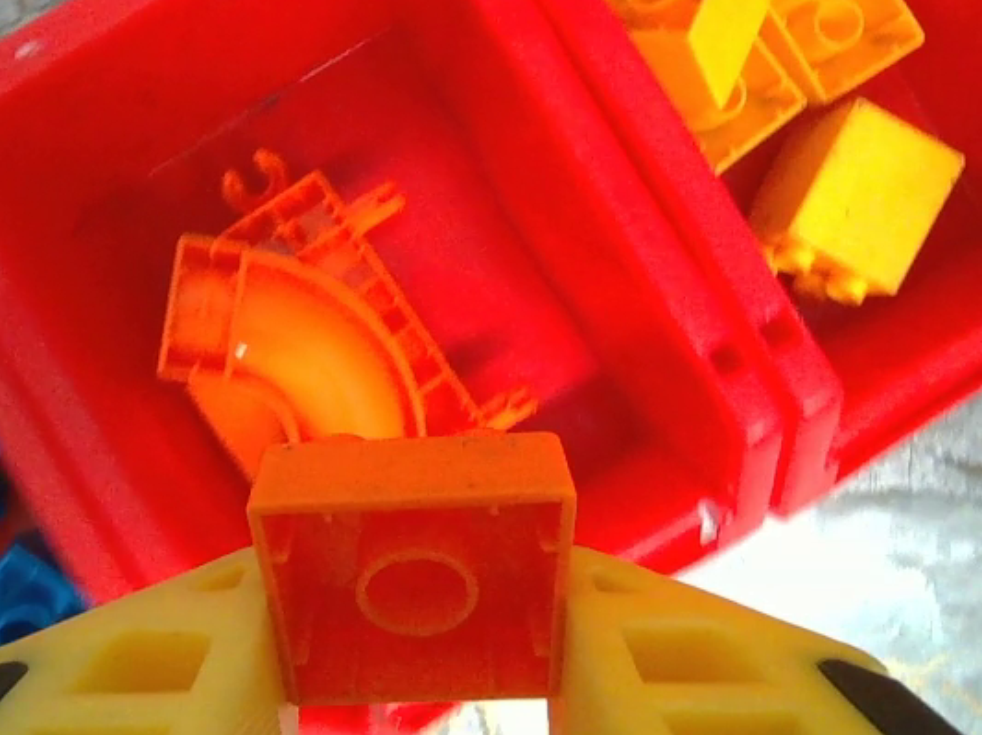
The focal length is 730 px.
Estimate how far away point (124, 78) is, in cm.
15.1
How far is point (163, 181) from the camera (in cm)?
20.9
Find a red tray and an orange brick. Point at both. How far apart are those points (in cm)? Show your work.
Red tray: pixel (907, 354), depth ≈ 17.5 cm
Orange brick: pixel (408, 549), depth ≈ 7.2 cm
Gap across the image ≈ 12.4 cm
Depth gap = 17.5 - 7.2 = 10.3 cm
Distance = √(gap across the image² + depth gap²) = √(12.4² + 10.3²) = 16.1 cm
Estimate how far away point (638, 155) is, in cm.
13.5
